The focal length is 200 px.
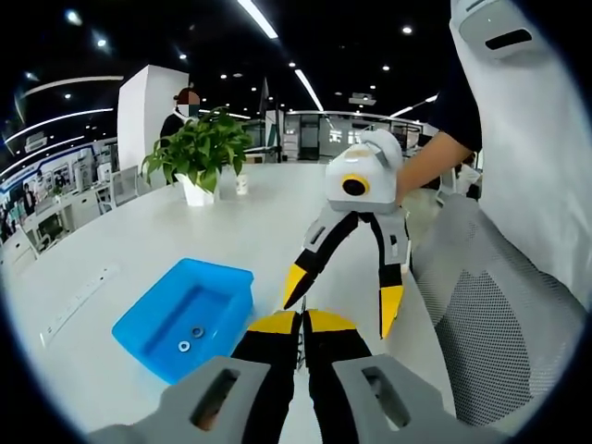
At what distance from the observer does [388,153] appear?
0.169m

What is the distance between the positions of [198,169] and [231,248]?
316 mm

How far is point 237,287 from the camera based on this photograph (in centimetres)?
24.5

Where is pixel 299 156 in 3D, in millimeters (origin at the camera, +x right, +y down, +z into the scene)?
(-8, -1910, 5399)

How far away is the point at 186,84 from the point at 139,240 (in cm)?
375.4

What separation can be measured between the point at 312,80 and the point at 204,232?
471.5 centimetres

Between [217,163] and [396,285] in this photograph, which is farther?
[217,163]

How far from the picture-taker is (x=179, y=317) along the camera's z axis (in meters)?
0.207

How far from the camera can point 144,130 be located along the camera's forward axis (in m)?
1.990

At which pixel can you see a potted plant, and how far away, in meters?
(199, 147), 0.486 meters

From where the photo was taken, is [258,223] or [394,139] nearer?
[394,139]

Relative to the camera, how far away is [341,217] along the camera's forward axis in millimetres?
219

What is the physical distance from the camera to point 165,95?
83.94 inches

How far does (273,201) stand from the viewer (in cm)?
68.4

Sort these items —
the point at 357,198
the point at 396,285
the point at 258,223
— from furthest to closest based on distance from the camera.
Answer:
the point at 258,223
the point at 357,198
the point at 396,285

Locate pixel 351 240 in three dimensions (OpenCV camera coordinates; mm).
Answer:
(117, 38, 425)

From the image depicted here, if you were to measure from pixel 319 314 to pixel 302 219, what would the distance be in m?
0.436

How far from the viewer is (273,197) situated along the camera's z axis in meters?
0.731
